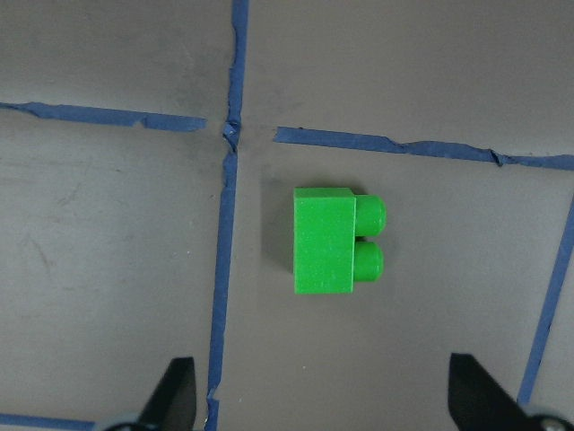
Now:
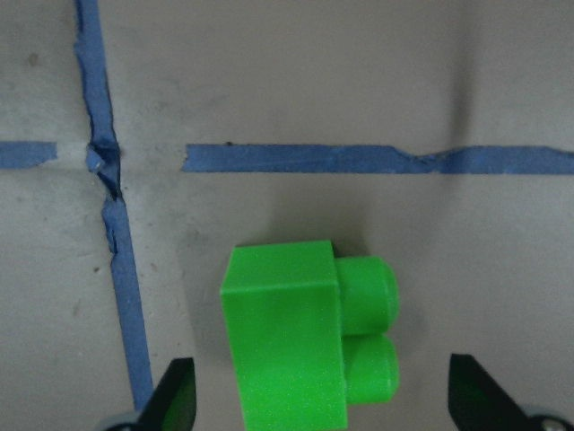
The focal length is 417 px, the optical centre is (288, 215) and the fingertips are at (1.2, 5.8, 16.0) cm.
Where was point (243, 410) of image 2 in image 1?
[296, 275]
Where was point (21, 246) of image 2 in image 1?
[173, 178]
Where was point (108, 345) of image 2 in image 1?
[208, 247]
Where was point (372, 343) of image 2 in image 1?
[369, 245]
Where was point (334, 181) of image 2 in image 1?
[354, 154]
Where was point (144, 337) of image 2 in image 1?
[231, 243]
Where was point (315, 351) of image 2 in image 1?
[339, 240]
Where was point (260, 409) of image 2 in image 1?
[306, 274]
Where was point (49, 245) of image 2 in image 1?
[188, 178]
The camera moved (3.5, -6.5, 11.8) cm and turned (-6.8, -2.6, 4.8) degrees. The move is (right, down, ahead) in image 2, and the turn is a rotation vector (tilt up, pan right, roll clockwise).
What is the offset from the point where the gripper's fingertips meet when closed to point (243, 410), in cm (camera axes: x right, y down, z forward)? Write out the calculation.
Same point in image 1: (296, 275)
Lens distortion: small
With the camera's turn undone = (296, 275) rotated by (6.8, 2.6, -4.8) degrees = (318, 224)
Parallax in y = 224 - 410 = -186 px
Pixels from centre = 224 - 215 = 9 px
Depth = (focal length * move down - pixels from centre * move ahead) / parallax = (417 * (-6.5) - 9 * 11.8) / (-186) = (-2710.5 - 106.2) / (-186) = -2816.7 / (-186) = 15.1 cm
Right of the camera = (x - centre x) * depth / focal length = (243 - 288) * 15.1 / 417 = -1.6 cm
Down from the camera = (y - centre y) * depth / focal length = (410 - 215) * 15.1 / 417 = 7.1 cm
Offset = (right, down, depth) - fingertips = (-1.6, 7.1, 15.1) - (1.2, 5.8, 16.0) = (-2.8, 1.3, -0.9) cm
Between the fingers? maybe
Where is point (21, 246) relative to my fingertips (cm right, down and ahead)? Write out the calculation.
Same point in image 1: (173, 178)
Lens distortion: small
With the camera's turn undone = (173, 178) rotated by (6.8, 2.6, -4.8) degrees = (187, 137)
Parallax in x = 187 - 21 = 166 px
Pixels from centre = 187 - 288 = -101 px
Depth = (focal length * move right - pixels from centre * move ahead) / parallax = (417 * 3.5 - (-101) * 11.8) / 166 = (1459.5 - (-1191.8)) / 166 = 2651.3 / 166 = 16.0 cm
Right of the camera = (x - centre x) * depth / focal length = (21 - 288) * 16.0 / 417 = -10.2 cm
Down from the camera = (y - centre y) * depth / focal length = (246 - 215) * 16.0 / 417 = 1.2 cm
Offset = (right, down, depth) - fingertips = (-10.2, 1.2, 16.0) - (1.2, 5.8, 16.0) = (-11.4, -4.6, 0.0) cm
Between the fingers? no
